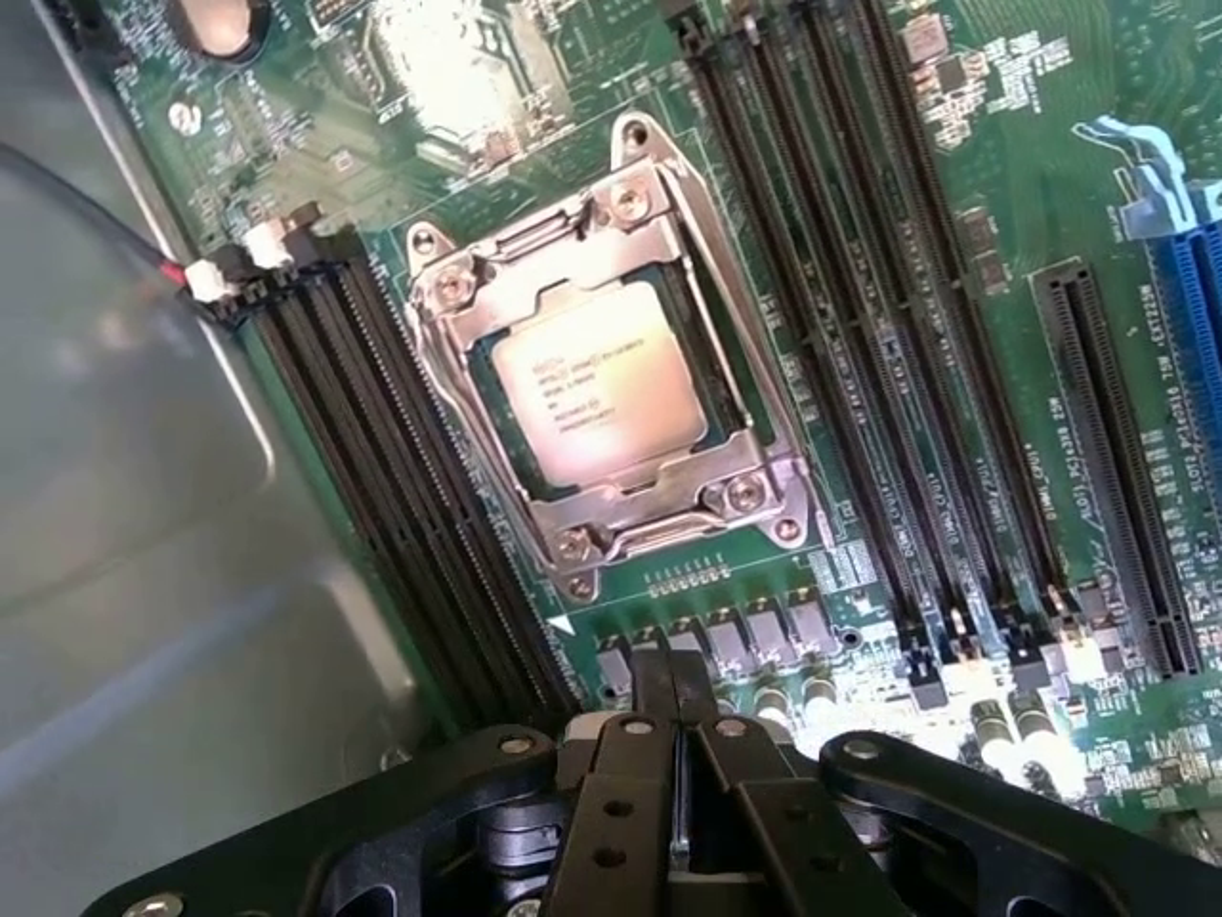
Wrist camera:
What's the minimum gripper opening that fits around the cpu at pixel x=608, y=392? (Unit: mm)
roughly 43 millimeters

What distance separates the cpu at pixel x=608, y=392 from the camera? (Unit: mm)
roughly 172 millimeters

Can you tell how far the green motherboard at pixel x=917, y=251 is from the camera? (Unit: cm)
roughly 15.1 centimeters

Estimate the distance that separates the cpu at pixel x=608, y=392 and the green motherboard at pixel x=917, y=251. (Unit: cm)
roughly 7.1 centimeters

